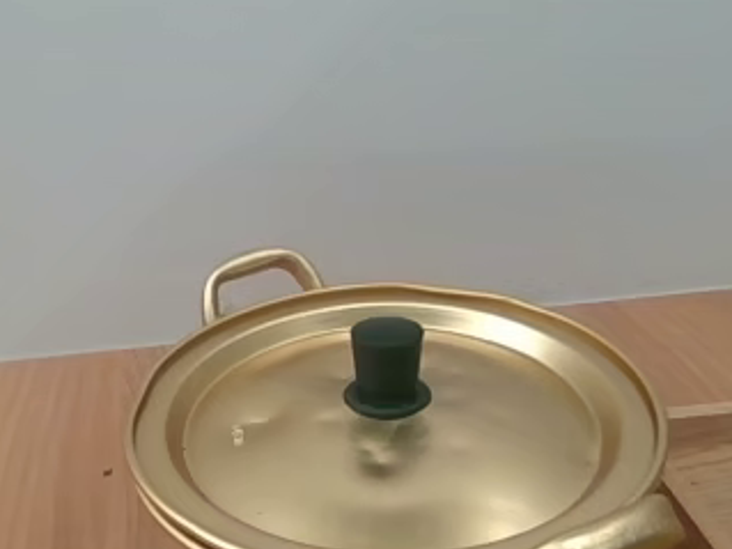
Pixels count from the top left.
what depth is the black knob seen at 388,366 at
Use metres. About 0.271 m.
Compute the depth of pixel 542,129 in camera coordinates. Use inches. About 18.8 in.
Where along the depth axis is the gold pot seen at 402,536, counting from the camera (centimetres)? About 23.4 cm.
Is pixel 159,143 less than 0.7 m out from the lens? Yes.
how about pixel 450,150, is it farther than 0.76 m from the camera No.
